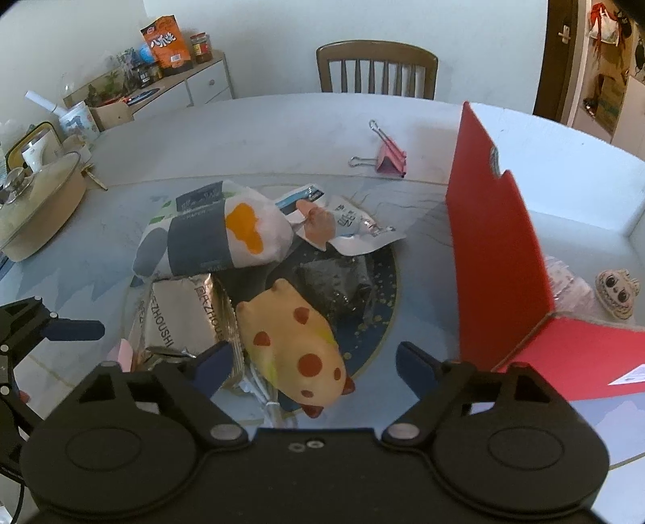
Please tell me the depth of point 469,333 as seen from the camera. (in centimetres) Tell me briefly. I'd say 17.1 cm.
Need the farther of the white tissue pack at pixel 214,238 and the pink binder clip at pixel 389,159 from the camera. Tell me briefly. The pink binder clip is further away.
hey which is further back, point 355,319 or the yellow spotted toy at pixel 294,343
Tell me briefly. point 355,319
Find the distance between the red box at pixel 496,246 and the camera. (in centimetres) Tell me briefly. 14.2 cm or so.
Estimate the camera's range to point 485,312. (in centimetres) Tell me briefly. Somewhere near 14.7 cm.
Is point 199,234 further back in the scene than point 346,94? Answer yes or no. No.
